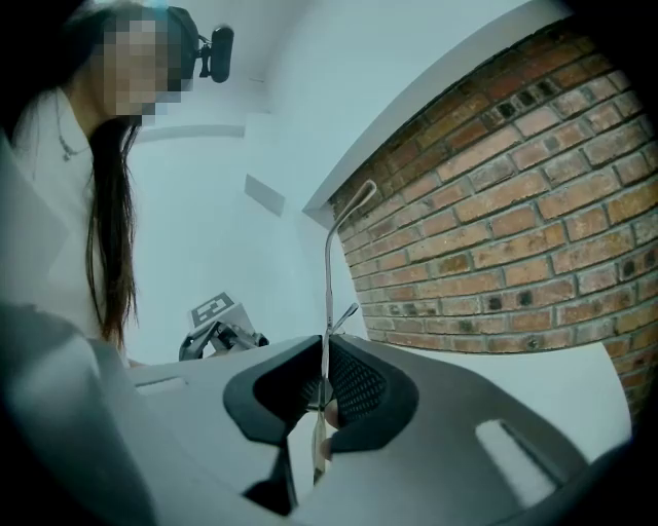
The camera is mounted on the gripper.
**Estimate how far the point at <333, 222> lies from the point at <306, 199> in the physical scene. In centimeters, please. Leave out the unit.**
18.6

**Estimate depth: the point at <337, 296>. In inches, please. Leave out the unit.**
26.6

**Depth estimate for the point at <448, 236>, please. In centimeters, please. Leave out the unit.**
35.0

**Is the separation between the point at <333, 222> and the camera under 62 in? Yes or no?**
yes

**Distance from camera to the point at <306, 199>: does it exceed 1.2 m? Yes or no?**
no

